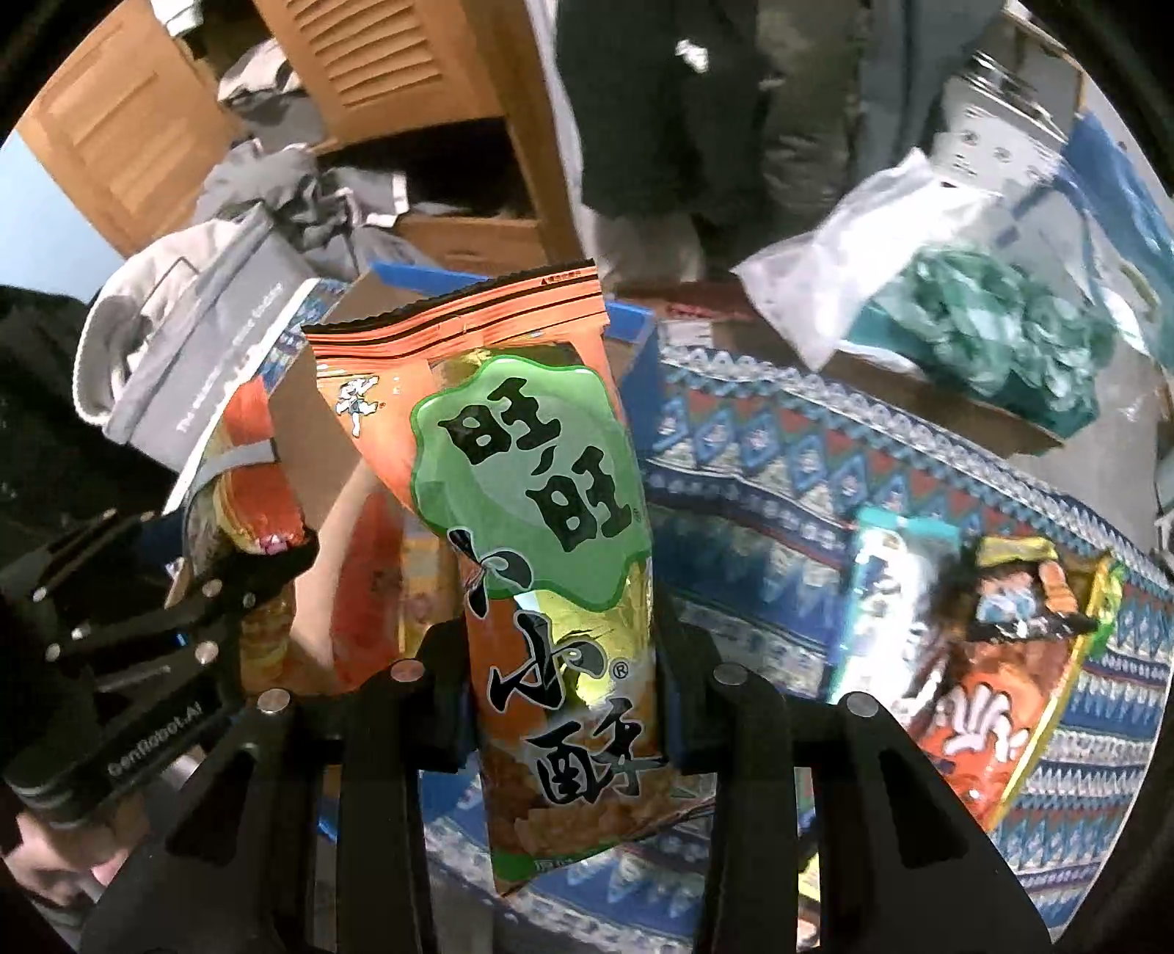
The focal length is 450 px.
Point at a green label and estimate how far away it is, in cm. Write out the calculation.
Position in the image: (527, 475)
Edge pixels: (412, 483), (640, 483)
Size in the image = 640 − 412 = 228 px
True size ≈ 4.6 cm
Distance from the camera = focal length × true size / size in the image = 450 × 4.6 / 228 = 9.1 cm
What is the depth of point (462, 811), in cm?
22.9
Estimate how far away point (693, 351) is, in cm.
30.9
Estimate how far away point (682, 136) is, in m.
0.364
